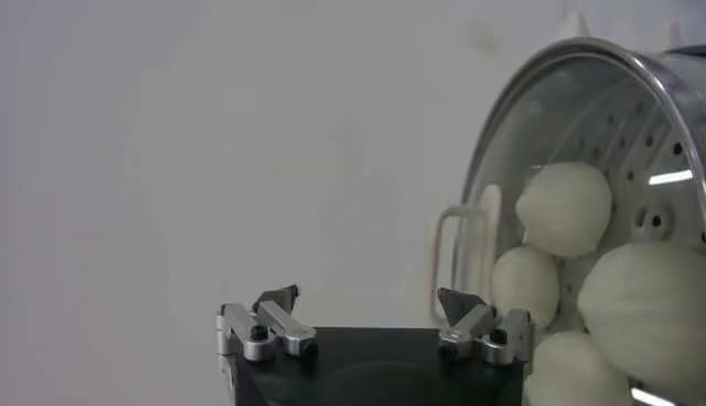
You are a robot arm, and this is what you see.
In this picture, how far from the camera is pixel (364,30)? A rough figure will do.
59 cm

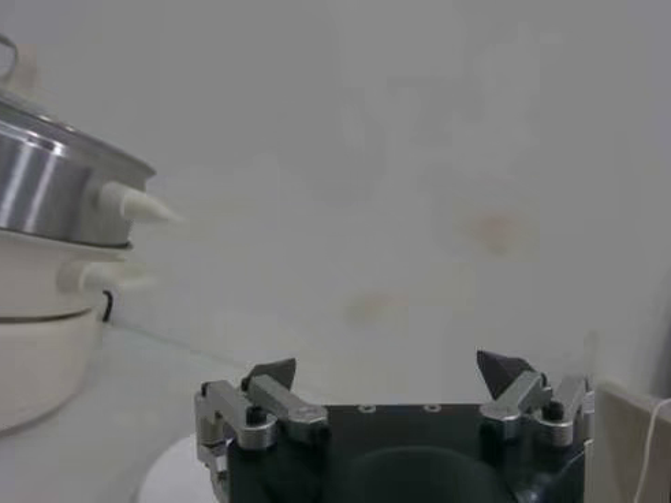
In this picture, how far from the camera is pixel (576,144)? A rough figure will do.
71 cm

